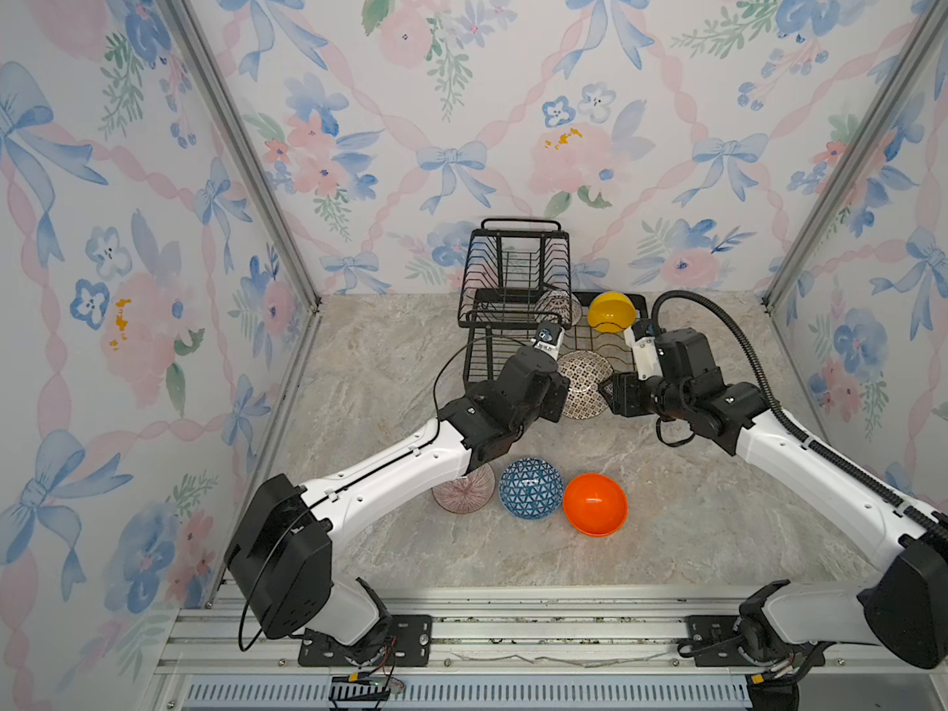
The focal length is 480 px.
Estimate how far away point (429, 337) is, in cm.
115.4
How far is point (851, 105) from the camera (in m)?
0.898
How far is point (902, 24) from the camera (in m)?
0.802
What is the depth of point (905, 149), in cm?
86.8
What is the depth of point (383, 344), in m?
1.139
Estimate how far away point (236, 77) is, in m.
0.850
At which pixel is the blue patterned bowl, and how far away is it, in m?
(531, 488), 0.906 m
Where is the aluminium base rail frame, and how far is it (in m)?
(535, 632), 0.765 m
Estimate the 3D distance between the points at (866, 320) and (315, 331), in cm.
120.8
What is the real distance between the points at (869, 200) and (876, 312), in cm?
22.3
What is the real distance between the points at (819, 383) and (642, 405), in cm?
62.0
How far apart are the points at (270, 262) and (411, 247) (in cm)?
31.4
